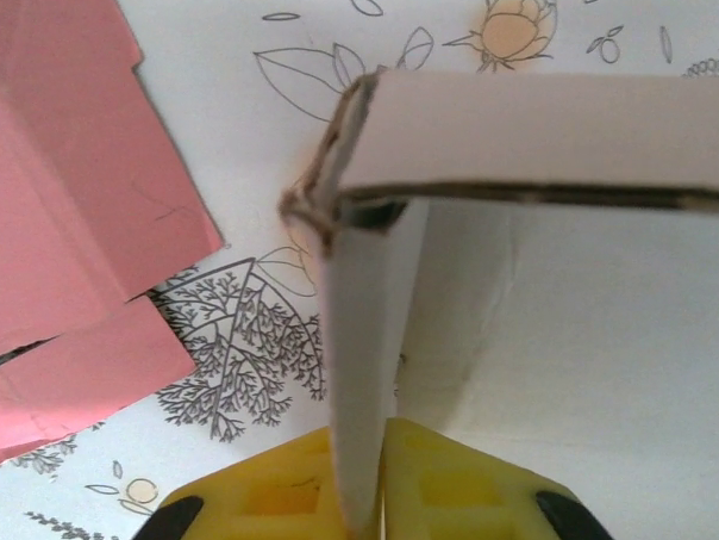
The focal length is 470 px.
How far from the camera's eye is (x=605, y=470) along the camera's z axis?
0.13 metres

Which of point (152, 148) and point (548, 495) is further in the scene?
point (152, 148)

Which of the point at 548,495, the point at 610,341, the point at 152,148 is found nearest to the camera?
the point at 548,495

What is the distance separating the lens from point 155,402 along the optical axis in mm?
115

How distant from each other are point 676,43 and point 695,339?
0.07 meters

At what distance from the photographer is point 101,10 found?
3.68 inches

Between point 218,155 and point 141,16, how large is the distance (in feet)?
0.11

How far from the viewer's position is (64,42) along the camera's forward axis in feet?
0.29

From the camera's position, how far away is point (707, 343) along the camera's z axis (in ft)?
0.40

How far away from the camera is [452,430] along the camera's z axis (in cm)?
12.4

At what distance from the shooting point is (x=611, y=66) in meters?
0.11

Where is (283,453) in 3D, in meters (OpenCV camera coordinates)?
(-0.013, 0.030, 0.077)

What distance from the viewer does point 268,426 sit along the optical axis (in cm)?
11.9

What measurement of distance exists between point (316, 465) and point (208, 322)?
0.174 ft

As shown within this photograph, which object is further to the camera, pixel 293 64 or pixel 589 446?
pixel 589 446

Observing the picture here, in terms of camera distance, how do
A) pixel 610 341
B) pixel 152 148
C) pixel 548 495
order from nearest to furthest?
pixel 548 495 < pixel 152 148 < pixel 610 341

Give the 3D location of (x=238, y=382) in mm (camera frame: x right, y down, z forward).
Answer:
(-30, 28, 116)

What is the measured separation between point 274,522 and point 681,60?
0.439 feet

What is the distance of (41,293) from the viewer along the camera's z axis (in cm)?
9.0

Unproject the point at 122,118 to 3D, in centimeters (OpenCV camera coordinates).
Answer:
(-4.9, -3.1, 9.4)

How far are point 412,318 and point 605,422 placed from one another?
0.06 metres

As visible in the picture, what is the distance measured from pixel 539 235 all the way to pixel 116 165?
0.09m

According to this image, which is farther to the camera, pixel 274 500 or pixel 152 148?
pixel 152 148
